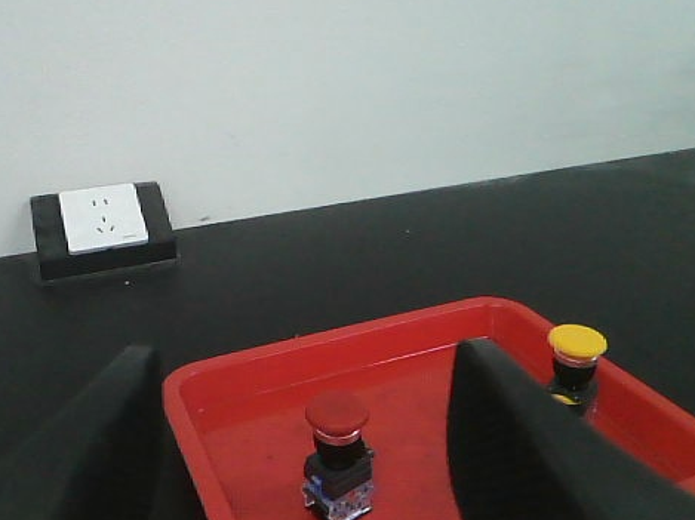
Figure out the distance from the fingertips to the red button cap at (337, 415). [m] 0.331
